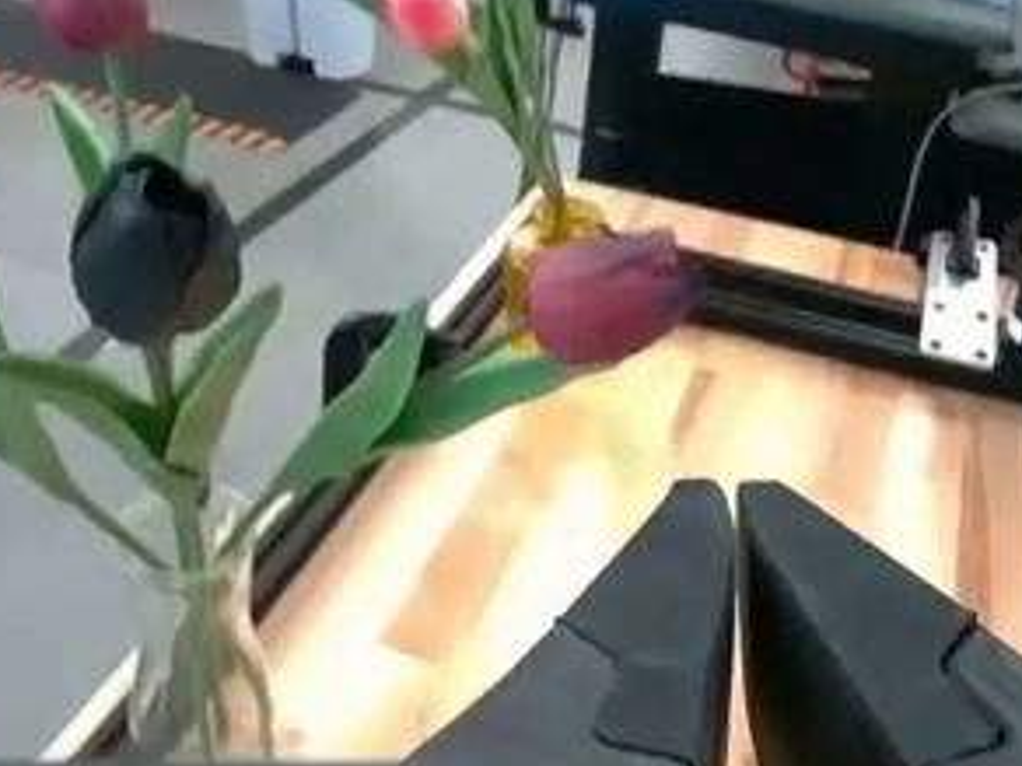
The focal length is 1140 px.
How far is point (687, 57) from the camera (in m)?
1.581
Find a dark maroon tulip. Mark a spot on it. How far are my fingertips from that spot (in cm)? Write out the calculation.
Where the fingertips would meet: pixel (738, 526), depth: about 11.0 cm
Dark maroon tulip: pixel (610, 281), depth: about 28.3 cm
Ahead = object depth - fingertip depth = 28.3 - 11.0 = 17.3 cm
Right of the fingertips: about -1.6 cm
Down from the fingertips: about -3.1 cm
Straight-line distance = sqrt(ahead^2 + right^2 + down^2) = sqrt(17.3^2 + (-1.6)^2 + (-3.1)^2) = 17.6 cm
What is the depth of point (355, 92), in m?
3.289
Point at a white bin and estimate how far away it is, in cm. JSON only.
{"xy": [316, 33], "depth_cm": 332.8}
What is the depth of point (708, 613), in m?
0.075
